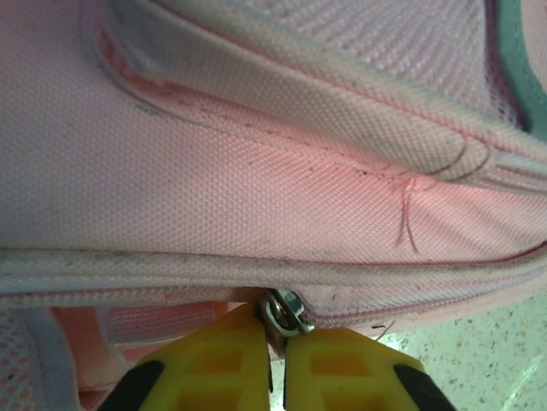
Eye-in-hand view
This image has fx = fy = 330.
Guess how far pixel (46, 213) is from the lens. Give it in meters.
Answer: approx. 0.063m
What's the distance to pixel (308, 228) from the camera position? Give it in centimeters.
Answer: approx. 7.5cm
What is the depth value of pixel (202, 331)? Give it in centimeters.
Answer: approx. 7.6cm
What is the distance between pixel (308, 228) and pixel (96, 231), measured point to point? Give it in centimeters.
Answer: approx. 4.4cm
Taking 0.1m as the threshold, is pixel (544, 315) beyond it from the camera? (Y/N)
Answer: Y
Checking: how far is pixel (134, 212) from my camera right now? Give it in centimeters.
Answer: approx. 6.6cm
